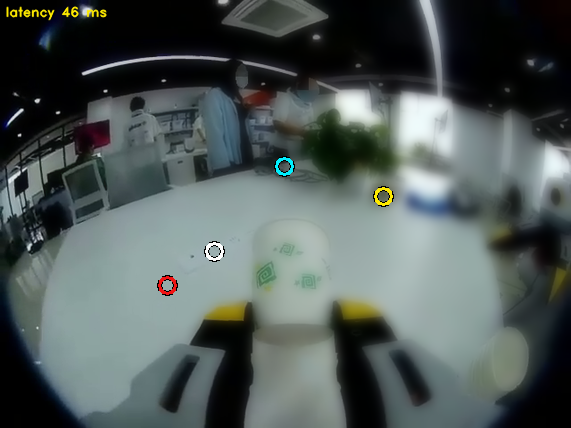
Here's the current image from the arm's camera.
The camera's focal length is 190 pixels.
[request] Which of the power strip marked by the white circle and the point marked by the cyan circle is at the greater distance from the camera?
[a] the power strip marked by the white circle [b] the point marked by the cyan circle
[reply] [b]
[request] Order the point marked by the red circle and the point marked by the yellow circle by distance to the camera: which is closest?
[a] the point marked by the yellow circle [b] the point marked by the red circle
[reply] [b]
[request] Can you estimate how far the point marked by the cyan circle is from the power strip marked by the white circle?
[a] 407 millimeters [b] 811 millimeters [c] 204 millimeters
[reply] [b]
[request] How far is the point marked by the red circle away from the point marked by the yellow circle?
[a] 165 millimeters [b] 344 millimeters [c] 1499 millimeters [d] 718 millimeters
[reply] [d]
